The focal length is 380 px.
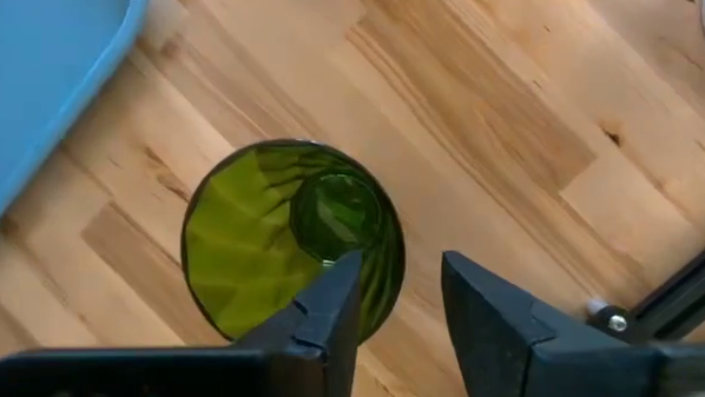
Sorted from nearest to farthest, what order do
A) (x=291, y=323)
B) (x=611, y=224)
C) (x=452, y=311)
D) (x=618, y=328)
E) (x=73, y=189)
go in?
(x=291, y=323) → (x=452, y=311) → (x=618, y=328) → (x=611, y=224) → (x=73, y=189)

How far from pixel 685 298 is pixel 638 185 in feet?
0.24

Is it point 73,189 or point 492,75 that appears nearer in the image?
point 492,75

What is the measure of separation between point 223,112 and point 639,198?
0.921 ft

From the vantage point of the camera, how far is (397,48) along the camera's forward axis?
247mm

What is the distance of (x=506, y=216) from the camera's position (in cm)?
24.8

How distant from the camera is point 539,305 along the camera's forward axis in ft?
0.23

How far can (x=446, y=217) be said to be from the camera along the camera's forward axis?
0.832 feet

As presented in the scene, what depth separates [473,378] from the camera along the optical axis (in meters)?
0.08

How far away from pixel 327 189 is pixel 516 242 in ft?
0.43

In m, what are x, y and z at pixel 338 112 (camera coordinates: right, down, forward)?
(-0.009, -0.057, 0.256)

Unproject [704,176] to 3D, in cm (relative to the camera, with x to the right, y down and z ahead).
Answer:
(22.1, -1.4, 22.8)

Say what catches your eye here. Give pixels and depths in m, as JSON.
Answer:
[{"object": "dark green cup", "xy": [292, 243], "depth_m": 0.261}]

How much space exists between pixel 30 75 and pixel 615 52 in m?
0.40

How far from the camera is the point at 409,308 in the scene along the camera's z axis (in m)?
0.26

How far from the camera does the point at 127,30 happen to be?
0.25 meters

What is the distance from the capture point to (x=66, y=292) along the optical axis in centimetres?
29.9

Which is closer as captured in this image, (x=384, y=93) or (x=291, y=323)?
(x=291, y=323)
